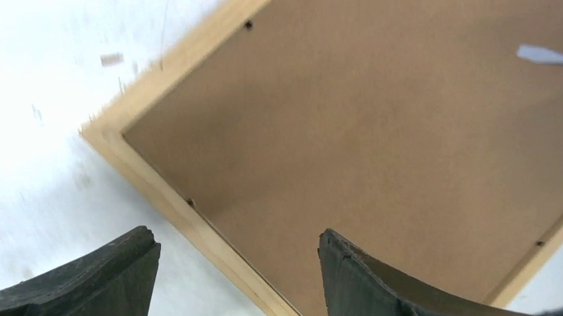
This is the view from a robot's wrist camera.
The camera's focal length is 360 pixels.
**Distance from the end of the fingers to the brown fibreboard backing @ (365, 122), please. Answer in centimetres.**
15.1

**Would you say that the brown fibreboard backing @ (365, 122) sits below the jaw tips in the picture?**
no

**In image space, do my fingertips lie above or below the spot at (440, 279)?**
above

